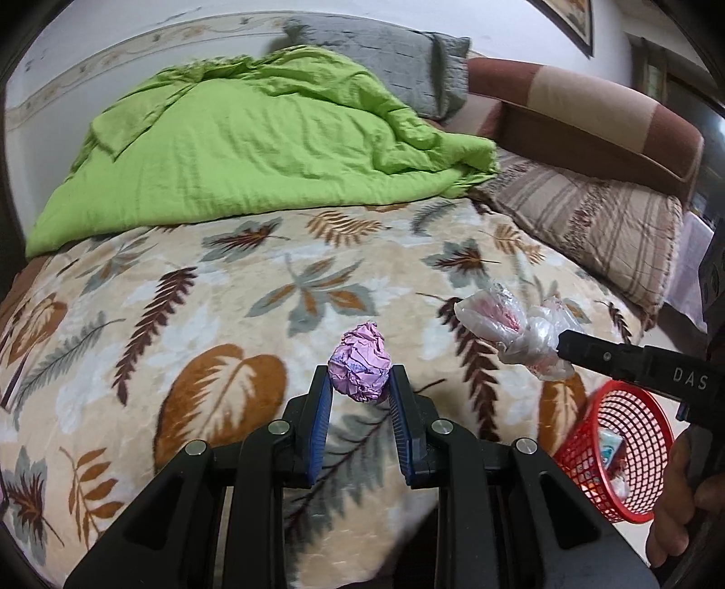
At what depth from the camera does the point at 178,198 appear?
1.430 ft

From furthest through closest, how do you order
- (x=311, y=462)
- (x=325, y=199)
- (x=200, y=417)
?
1. (x=325, y=199)
2. (x=200, y=417)
3. (x=311, y=462)

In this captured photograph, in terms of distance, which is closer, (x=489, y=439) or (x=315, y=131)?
(x=489, y=439)

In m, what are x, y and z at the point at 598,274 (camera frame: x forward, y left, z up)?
(0.444, -0.520, 0.061)

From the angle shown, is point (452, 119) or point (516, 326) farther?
point (452, 119)

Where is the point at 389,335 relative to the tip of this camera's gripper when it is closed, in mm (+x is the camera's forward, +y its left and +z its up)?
(164, -30, -1)

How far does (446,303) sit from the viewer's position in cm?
34.4

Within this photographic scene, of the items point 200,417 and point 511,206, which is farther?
point 511,206

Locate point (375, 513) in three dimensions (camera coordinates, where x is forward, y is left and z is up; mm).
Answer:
(161, -10, -154)

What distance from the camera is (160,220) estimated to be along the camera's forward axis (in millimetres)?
430

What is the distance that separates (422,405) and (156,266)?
1.392ft

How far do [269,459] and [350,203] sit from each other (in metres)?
0.55

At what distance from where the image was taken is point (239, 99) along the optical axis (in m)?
0.52

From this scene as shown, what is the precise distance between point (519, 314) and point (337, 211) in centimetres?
46.2

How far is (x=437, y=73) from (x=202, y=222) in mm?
901

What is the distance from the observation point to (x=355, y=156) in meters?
0.63

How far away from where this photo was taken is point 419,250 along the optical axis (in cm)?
45.1

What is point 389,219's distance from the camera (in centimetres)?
53.5

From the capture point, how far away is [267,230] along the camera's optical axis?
46.0 cm

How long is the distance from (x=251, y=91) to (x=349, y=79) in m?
0.28

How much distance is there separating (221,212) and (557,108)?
96.3cm

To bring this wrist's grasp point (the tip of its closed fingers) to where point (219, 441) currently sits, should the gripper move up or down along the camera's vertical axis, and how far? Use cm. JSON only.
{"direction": "down", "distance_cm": 7.6}

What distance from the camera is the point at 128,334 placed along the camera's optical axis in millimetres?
242

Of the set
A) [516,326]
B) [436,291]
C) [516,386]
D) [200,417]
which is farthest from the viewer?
[436,291]

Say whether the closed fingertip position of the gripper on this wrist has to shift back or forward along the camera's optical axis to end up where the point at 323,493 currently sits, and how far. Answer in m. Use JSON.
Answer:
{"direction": "forward", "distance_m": 0.035}

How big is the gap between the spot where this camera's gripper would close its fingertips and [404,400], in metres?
0.04

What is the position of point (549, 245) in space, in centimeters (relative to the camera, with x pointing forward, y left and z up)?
(53.5, -44.1, 13.1)
